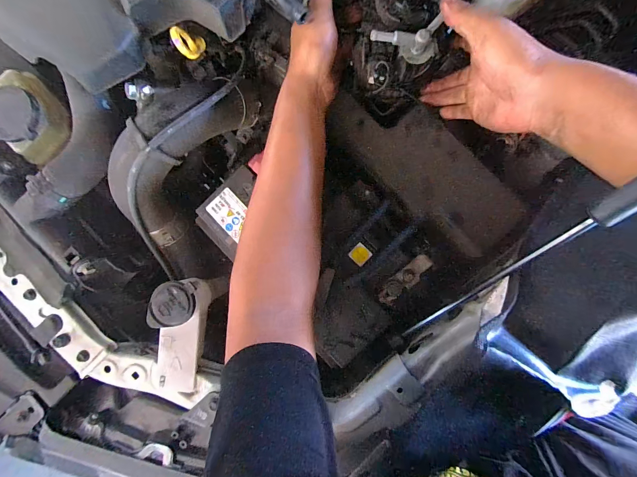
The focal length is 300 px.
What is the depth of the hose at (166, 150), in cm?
40.6
